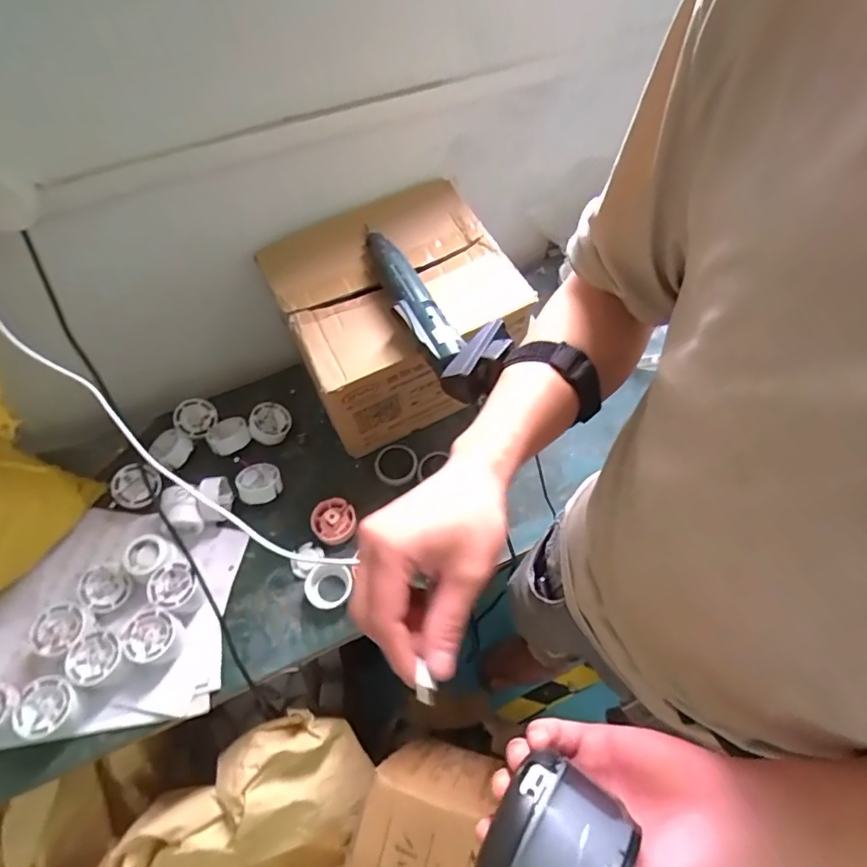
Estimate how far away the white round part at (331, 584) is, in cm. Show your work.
Edge pixels: (303, 587), (352, 587)
Physical size ≈ 5.9 cm
Size in pixels = 352 − 303 = 49 px
Focal length ≈ 520 px
Depth = focal length × physical size ÷ size in pixels = 520 × 5.9 ÷ 49 = 62.6 cm
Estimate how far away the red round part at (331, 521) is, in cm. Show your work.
Edge pixels: (333, 497), (333, 546)
Physical size ≈ 6.3 cm
Size in pixels = 546 − 497 = 49 px
Depth = focal length × physical size ÷ size in pixels = 520 × 6.3 ÷ 49 = 66.9 cm
